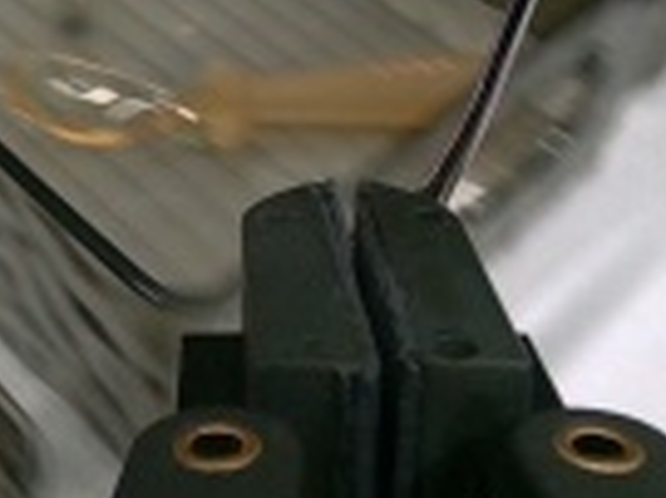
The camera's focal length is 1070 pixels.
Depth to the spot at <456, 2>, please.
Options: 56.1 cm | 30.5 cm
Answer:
30.5 cm
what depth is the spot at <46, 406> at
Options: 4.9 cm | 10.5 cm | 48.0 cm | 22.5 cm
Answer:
22.5 cm
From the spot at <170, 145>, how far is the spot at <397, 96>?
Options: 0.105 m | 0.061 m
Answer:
0.061 m
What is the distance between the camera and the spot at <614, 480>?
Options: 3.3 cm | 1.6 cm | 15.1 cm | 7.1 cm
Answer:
7.1 cm
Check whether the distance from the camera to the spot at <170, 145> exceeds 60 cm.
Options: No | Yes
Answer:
No
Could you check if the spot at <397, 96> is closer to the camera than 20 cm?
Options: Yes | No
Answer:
No
